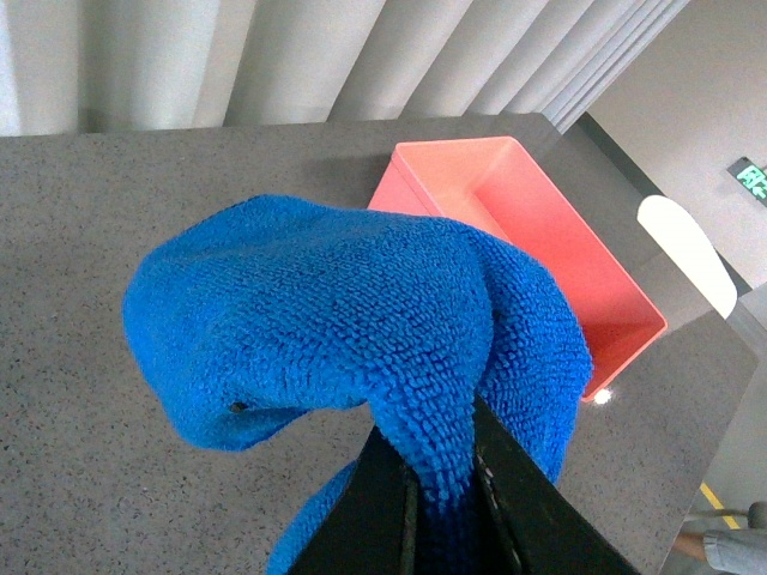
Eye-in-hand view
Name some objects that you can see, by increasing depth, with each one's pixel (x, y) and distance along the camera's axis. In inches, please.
white curtain: [67, 66]; 16.2 in
red box: [493, 186]; 27.3 in

